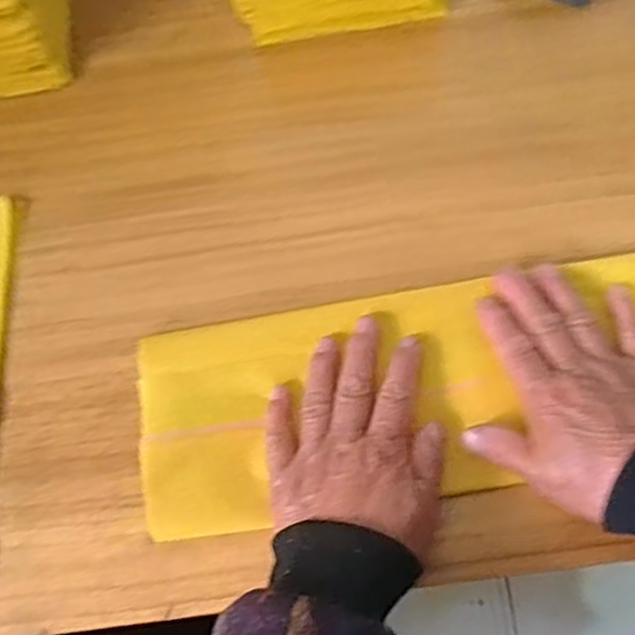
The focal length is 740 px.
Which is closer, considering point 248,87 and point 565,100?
point 565,100

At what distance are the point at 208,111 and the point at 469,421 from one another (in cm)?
26.8

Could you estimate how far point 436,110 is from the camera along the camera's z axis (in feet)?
1.61

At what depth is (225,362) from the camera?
44.6 centimetres

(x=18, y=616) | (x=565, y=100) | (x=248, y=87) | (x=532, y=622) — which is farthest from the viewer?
(x=532, y=622)

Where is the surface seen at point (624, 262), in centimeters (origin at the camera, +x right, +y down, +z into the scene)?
(17.8, -3.1, 41.2)

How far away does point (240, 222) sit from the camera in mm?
489

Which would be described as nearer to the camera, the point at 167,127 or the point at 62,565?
the point at 62,565

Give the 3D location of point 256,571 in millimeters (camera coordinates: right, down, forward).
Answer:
(-33, 144, 410)

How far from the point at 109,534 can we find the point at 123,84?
293 millimetres

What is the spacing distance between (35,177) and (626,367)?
0.38m

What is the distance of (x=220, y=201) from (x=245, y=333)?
93mm

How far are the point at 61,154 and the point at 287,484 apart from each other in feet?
0.89

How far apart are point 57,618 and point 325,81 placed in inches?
14.33

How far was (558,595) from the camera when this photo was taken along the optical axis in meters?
0.77

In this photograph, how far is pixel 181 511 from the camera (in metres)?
0.41

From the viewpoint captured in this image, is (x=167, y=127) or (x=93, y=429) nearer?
(x=93, y=429)

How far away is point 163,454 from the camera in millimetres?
419

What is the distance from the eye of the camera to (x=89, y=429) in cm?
45.5

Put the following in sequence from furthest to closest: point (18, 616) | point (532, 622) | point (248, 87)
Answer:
point (532, 622)
point (248, 87)
point (18, 616)

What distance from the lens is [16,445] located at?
1.514ft

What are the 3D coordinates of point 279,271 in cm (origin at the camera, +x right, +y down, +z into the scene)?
(-1.9, -2.4, 47.0)

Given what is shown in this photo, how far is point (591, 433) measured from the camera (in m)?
0.35
